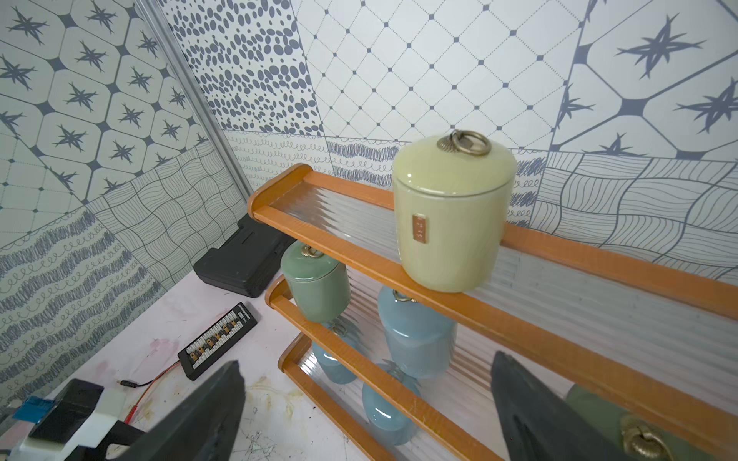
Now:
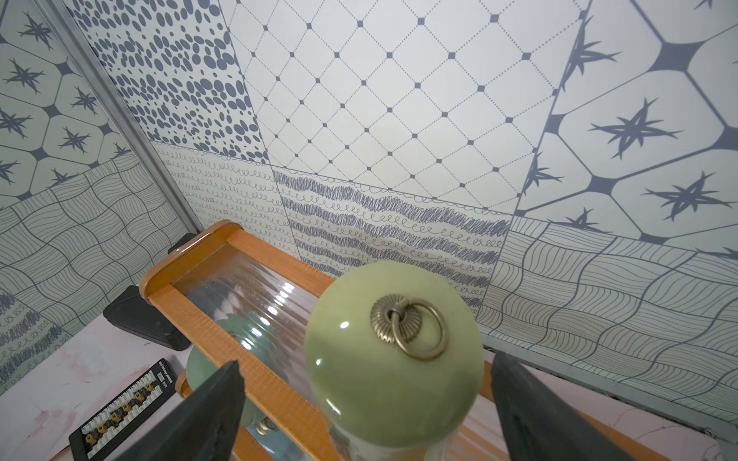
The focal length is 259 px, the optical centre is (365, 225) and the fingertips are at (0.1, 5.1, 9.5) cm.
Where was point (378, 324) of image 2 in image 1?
[443, 143]
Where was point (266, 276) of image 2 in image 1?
[337, 200]
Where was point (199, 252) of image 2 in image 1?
[284, 185]
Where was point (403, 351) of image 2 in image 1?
[461, 152]
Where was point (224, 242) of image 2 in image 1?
[301, 180]
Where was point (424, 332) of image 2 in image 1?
[475, 146]
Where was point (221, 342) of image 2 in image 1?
[315, 232]
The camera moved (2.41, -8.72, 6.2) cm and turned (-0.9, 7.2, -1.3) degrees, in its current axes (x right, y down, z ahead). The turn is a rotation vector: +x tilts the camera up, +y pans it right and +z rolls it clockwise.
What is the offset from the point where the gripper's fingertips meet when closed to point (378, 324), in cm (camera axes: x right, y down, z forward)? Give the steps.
Match in image 1: (443, 143)
Lens distortion: small, but non-square pixels can throw off triangulation
Depth by eye ≈ 10.8 cm
Right of the camera ≈ 0.5 cm
Down from the camera ≈ 3.9 cm
Offset = (right, down, depth) − fingertips = (0.5, 3.9, 10.8) − (0.1, 5.1, 9.5) = (0.4, -1.2, 1.3) cm
Is that point where the fingertips would close? no
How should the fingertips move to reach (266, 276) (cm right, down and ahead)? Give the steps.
Match in image 1: (337, 200)
Lens distortion: small
With the camera's turn undone = (337, 200) rotated by (0.9, -7.2, 1.3) degrees = (304, 194)
Parallax in y = 194 − 276 = -82 px
Pixels from centre = 194 − 225 = -31 px
Depth = (focal length × move down − pixels from centre × move ahead) / parallax = (259 × (-8.72) − (-31) × 6.2) / (-82) = (-2258.48 − (-192.2)) / (-82) = -2066.28 / (-82) = 25.2 cm
Right of the camera ≈ -9.7 cm
Down from the camera ≈ 4.7 cm
Offset = (right, down, depth) − fingertips = (-9.7, 4.7, 25.2) − (0.1, 5.1, 9.5) = (-9.8, -0.4, 15.7) cm
Is that point where the fingertips would close? no
